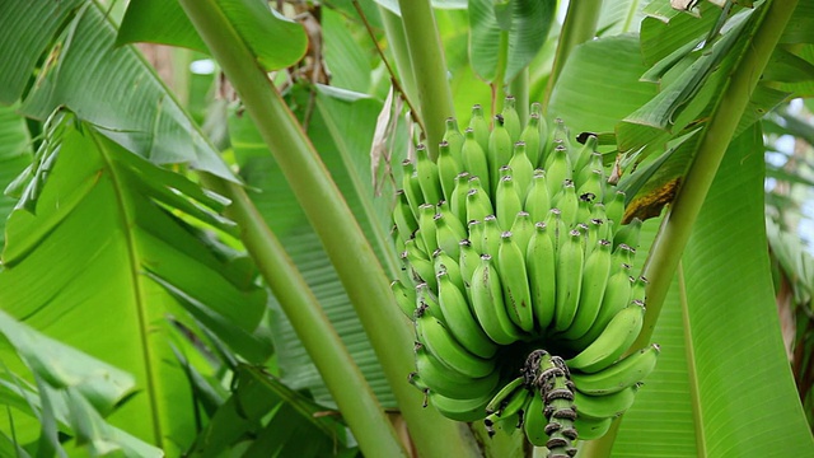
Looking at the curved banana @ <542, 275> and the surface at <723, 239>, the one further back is the surface at <723, 239>.
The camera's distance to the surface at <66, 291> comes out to 2.6 m.
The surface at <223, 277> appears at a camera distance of 2.6 m.
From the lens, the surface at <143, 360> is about 2.7 m away.
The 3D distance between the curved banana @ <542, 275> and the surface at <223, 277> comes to 0.9 m.
